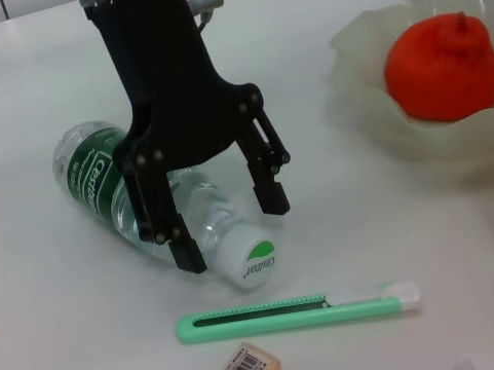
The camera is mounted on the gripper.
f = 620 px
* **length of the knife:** 128 mm
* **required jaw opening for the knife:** 16 mm
